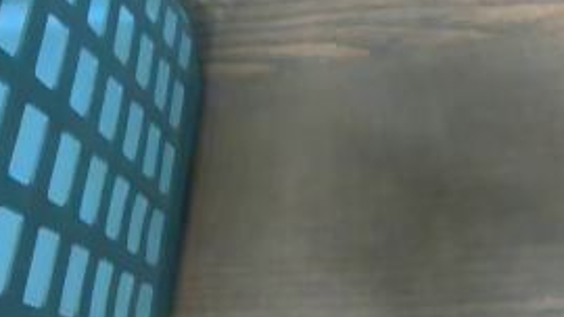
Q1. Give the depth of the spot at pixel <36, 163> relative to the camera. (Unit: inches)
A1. 9.9

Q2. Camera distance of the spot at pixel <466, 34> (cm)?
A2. 39.5

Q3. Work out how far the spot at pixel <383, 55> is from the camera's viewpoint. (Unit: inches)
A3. 16.0

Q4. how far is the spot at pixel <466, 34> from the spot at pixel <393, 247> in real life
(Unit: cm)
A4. 13.7

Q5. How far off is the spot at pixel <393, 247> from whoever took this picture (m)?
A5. 0.361

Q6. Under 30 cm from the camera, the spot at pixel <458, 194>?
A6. No.

